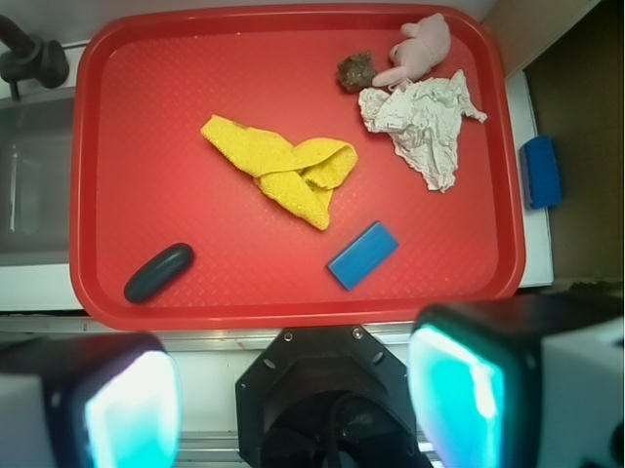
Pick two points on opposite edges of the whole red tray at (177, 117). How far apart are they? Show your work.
Physical span ~ 41.0 cm
Edge pixels: (72, 173), (515, 157)
Span in pixels = sqrt((515 - 72)**2 + (173 - 157)**2) = 443 px
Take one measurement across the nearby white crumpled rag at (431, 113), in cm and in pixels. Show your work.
Physical span ~ 9.6 cm
Edge pixels: (395, 150), (465, 79)
Span in pixels = sqrt((465 - 395)**2 + (150 - 79)**2) = 100 px
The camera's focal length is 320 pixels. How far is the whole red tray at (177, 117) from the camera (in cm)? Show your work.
Depth = focal length * physical span / span in pixels = 320 * 41.0 / 443 = 29.6 cm
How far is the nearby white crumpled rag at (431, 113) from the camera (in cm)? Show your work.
Depth = focal length * physical span / span in pixels = 320 * 9.6 / 100 = 30.7 cm
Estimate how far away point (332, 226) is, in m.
0.295
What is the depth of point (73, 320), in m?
0.294
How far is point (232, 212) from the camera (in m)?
0.296
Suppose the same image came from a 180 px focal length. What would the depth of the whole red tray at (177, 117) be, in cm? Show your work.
Depth = focal length * physical span / span in pixels = 180 * 41.0 / 443 = 16.7 cm
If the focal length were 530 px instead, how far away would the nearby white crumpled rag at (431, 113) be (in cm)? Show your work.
Depth = focal length * physical span / span in pixels = 530 * 9.6 / 100 = 50.9 cm
